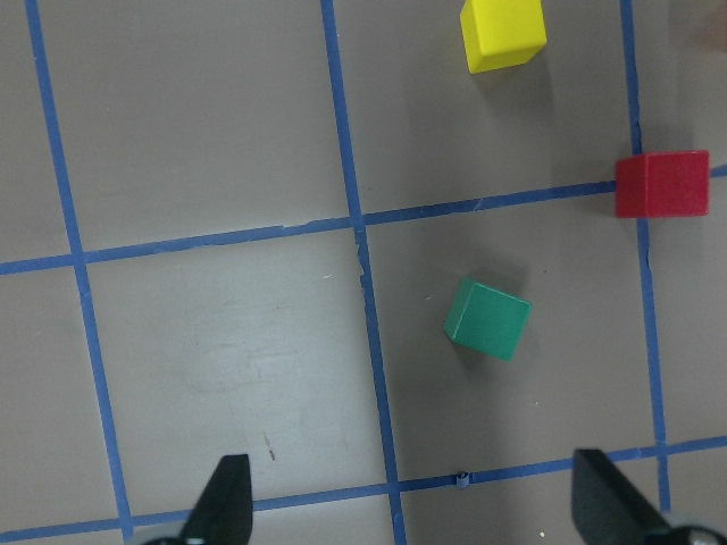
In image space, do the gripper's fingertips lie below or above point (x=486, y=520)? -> The gripper's fingertips appear above point (x=486, y=520) in the picture.
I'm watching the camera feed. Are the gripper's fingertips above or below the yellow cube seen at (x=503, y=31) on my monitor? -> The gripper's fingertips appear below the yellow cube seen at (x=503, y=31) in the image.
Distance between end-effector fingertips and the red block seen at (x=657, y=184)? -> It measures 337 mm.
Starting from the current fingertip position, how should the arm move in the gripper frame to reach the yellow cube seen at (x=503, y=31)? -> 88 mm to the right, 212 mm up and 248 mm forward in the gripper frame.
